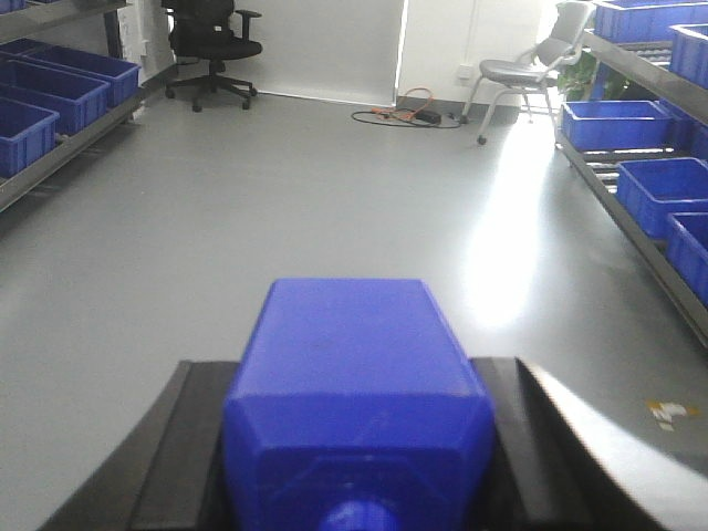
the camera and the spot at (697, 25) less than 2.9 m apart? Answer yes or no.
yes
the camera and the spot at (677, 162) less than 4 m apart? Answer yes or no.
yes
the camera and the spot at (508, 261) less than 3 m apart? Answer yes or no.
yes
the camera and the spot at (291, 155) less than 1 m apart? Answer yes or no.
no
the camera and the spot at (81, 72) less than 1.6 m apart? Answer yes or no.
no
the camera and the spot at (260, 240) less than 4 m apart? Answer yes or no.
yes
